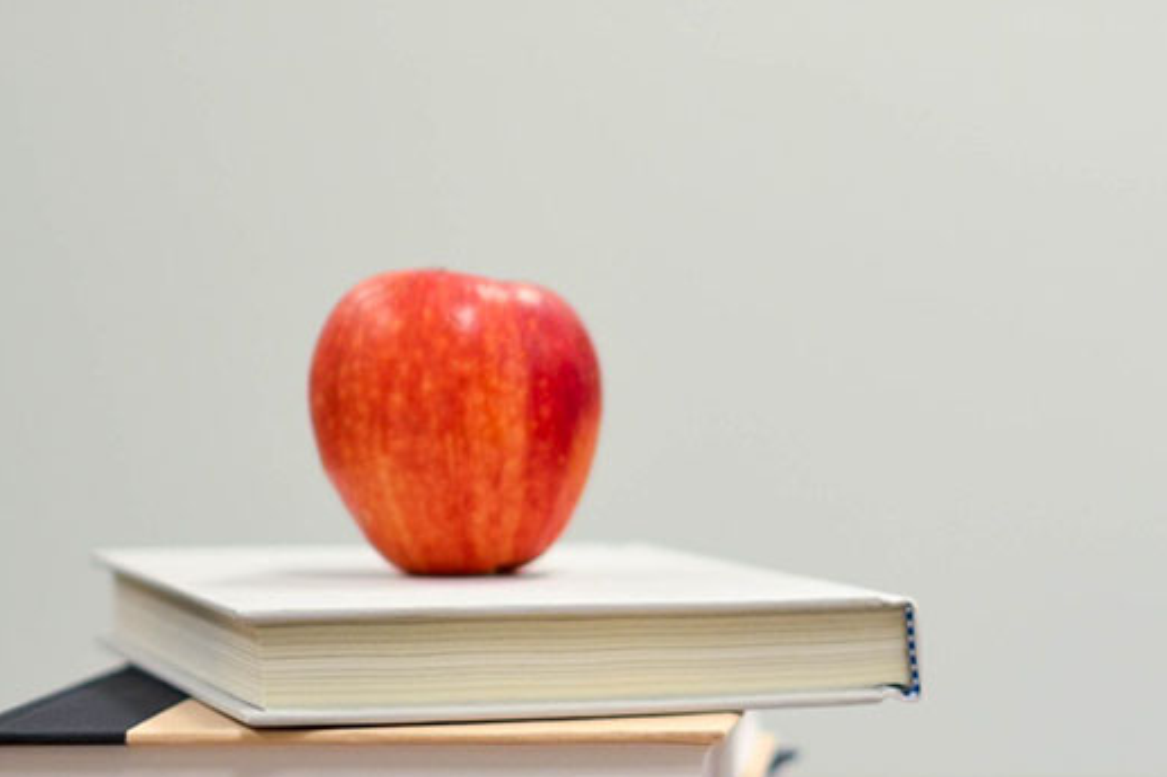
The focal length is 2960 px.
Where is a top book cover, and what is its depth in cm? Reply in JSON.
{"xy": [497, 638], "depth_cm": 72.4}
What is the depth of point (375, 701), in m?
0.717
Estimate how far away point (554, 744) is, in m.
0.708
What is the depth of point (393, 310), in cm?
85.9
